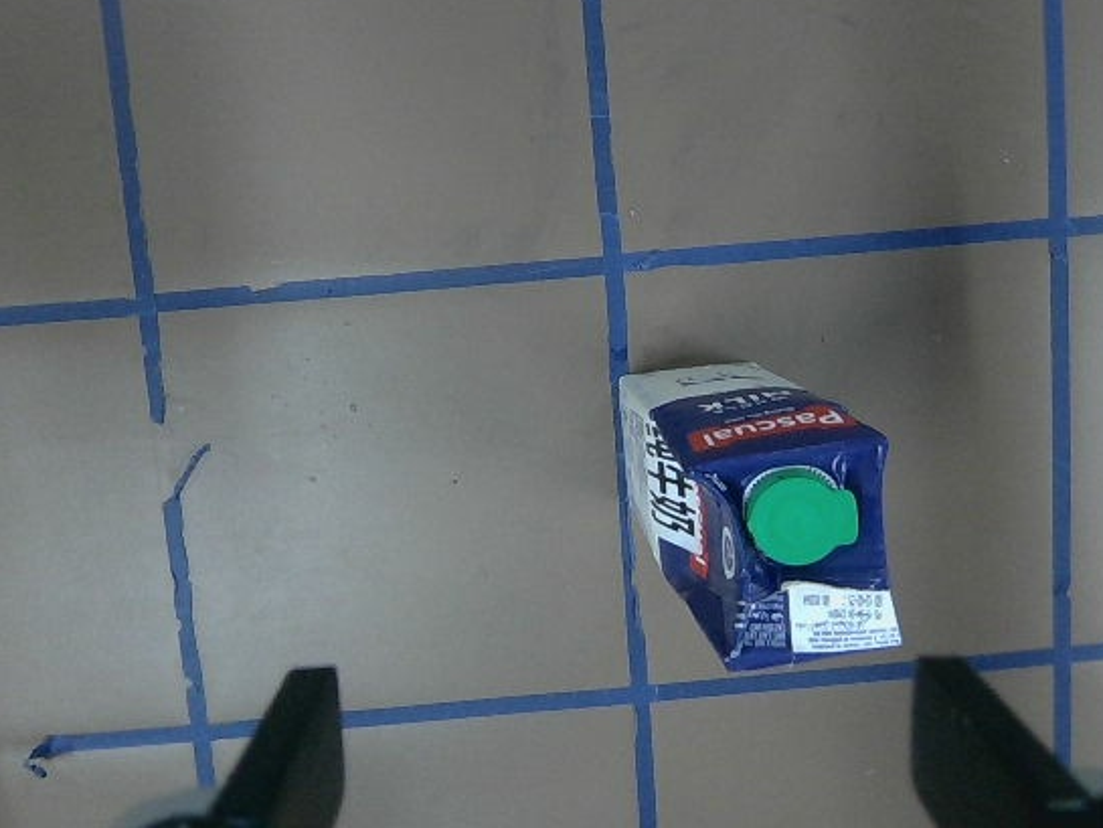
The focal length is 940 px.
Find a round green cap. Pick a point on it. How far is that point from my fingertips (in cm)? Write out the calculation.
Where the fingertips would meet: at (621, 687), depth: about 16.0 cm
Round green cap: at (800, 515), depth: about 31.2 cm
Ahead = object depth - fingertip depth = 31.2 - 16.0 = 15.2 cm
Right of the fingertips: about 7.0 cm
Down from the fingertips: about 0.0 cm
Straight-line distance = sqrt(ahead^2 + right^2 + down^2) = sqrt(15.2^2 + 7.0^2 + 0.0^2) = 16.7 cm
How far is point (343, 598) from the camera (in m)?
0.515
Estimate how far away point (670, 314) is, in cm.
50.1
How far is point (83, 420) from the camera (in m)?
0.499
